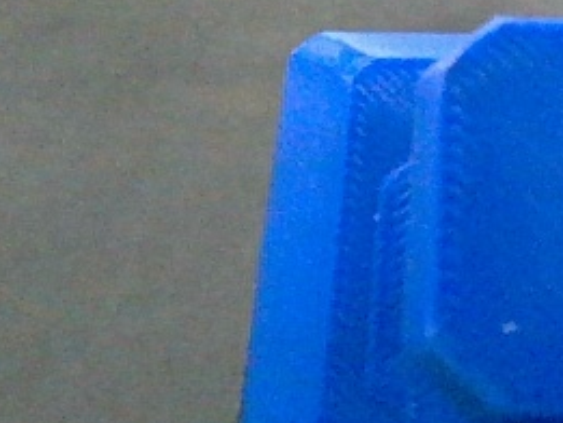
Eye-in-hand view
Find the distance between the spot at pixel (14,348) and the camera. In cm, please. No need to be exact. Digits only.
43
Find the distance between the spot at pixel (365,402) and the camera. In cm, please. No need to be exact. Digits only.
7
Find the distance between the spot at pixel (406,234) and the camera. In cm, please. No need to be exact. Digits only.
6
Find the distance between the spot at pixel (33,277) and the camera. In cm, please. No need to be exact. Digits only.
47
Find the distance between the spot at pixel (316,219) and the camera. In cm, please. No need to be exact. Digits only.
7
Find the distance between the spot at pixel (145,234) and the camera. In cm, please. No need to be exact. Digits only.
50
